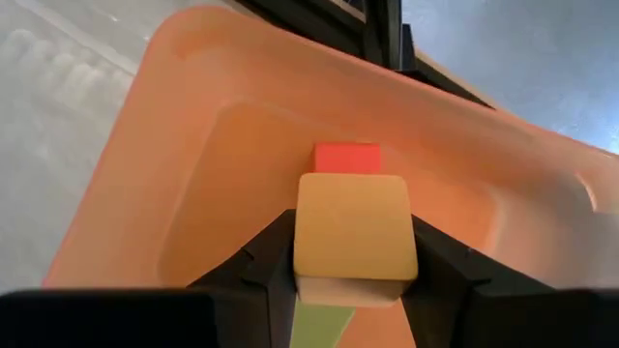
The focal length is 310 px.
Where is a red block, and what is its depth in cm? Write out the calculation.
Pixel: (340, 158)
Edge pixels: (315, 157), (379, 158)
Span in the image = sqrt((379 - 315)**2 + (158 - 157)**2) = 64 px
True span ~ 2.9 cm
Depth = focal length * true span / span in the image = 310 * 2.9 / 64 = 14.0 cm
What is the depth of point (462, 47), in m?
0.204
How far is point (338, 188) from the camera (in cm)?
8.7
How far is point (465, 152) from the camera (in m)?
0.154
